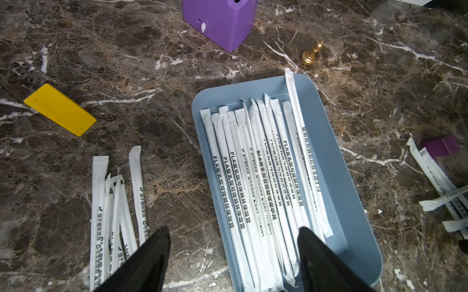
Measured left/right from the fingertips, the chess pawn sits one hundred forty-six millimetres right.
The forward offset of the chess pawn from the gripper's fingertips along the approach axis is two hundred sixty-four millimetres.
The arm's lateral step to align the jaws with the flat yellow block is two hundred one millimetres left.
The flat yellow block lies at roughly one hundred ninety-two millimetres from the camera.
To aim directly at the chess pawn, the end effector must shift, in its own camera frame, up.
